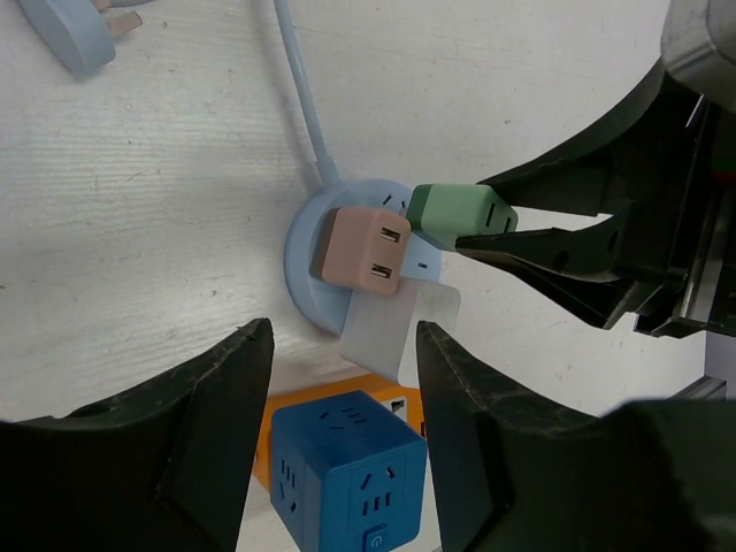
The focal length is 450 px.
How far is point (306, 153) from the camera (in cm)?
27.3
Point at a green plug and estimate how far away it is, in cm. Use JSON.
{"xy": [445, 213], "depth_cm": 22.4}
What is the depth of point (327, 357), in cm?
29.5
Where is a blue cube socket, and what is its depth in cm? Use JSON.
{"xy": [349, 462], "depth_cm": 19.7}
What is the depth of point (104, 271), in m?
0.22
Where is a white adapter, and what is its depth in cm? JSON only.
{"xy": [380, 332], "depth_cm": 23.5}
